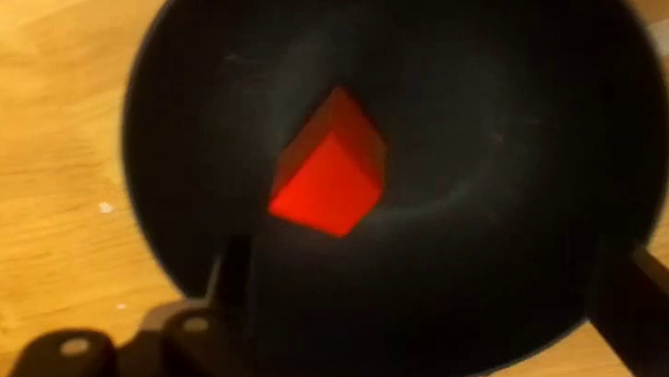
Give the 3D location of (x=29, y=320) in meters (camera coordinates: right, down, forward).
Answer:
(-0.160, 0.069, 0.346)

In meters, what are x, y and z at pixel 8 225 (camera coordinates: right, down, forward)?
(-0.156, 0.018, 0.319)

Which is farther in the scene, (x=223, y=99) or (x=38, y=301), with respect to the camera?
(x=38, y=301)

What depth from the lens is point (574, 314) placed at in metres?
0.227

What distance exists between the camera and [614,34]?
0.641 feet

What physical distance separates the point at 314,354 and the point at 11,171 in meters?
0.164

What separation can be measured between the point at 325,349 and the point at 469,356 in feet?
0.177

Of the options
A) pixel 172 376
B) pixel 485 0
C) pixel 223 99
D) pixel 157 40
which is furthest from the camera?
pixel 223 99

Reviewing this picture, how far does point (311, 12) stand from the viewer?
25.1 cm

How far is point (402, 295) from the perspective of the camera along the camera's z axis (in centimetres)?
27.4

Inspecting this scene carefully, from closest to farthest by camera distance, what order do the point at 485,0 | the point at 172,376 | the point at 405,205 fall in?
1. the point at 172,376
2. the point at 485,0
3. the point at 405,205

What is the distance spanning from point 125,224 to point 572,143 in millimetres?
195

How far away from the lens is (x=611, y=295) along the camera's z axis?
0.520ft

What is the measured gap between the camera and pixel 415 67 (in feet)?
0.848

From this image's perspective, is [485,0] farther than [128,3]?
No

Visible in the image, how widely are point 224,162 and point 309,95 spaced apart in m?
0.043

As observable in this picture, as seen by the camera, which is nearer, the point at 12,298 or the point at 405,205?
the point at 405,205

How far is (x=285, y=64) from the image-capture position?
0.862 ft

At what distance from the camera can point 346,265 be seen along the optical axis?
0.284 metres

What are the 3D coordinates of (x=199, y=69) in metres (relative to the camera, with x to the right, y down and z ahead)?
(-0.048, -0.042, 0.240)

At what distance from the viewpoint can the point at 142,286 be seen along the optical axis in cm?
32.6

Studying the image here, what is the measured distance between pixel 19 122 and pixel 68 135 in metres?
0.022

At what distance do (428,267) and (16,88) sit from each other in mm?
189
